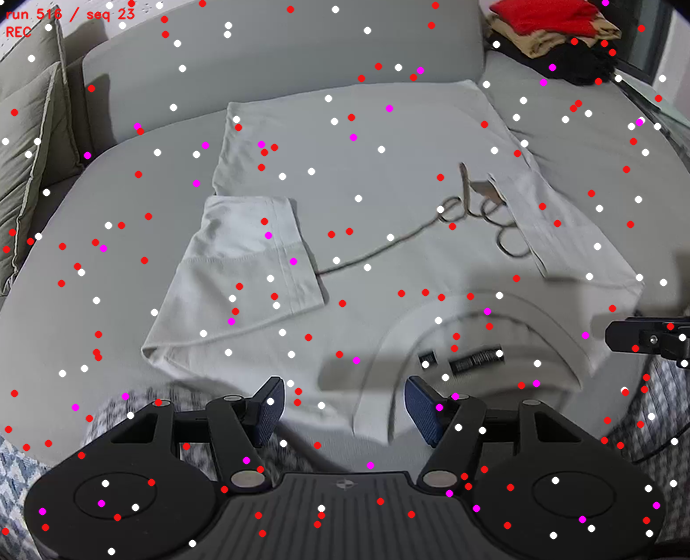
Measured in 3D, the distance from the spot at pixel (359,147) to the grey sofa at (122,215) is 32.4 centimetres.
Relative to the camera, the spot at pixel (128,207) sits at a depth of 37.1 centimetres.
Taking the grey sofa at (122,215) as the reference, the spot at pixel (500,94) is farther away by 9.9 centimetres.
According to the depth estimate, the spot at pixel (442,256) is 25.3 centimetres from the camera.
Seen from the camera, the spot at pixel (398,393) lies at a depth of 18.5 centimetres.
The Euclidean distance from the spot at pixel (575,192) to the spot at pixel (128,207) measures 57.2 centimetres.
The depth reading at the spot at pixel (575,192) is 31.7 centimetres.
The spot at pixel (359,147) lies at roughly 38.7 centimetres from the camera.
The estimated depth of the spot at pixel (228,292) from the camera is 24.4 centimetres.
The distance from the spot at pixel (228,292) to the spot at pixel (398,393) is 14.8 centimetres.
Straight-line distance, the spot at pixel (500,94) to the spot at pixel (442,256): 42.0 centimetres.
